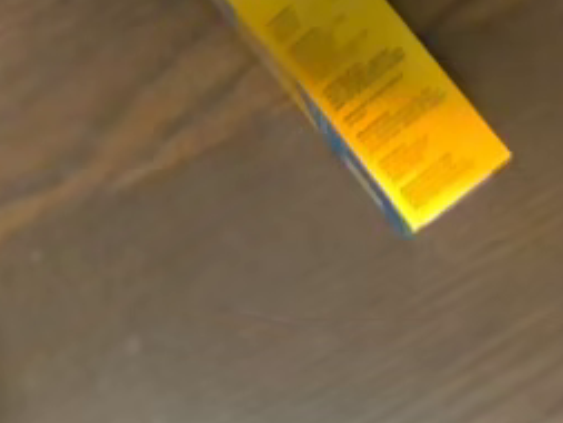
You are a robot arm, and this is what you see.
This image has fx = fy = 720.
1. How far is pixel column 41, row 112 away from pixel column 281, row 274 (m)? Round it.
~0.12 m
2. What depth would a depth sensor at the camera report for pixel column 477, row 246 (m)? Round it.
~0.29 m
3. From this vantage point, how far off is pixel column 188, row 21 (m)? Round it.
~0.31 m
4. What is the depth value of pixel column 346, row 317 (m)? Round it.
~0.29 m
